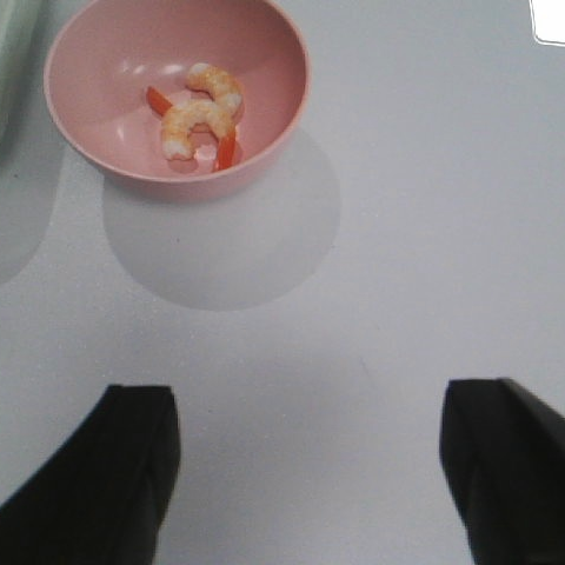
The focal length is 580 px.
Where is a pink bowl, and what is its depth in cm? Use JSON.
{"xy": [120, 46], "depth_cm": 33.0}
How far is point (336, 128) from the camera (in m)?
0.363
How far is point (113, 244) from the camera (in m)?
0.324
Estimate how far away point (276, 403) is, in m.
0.295
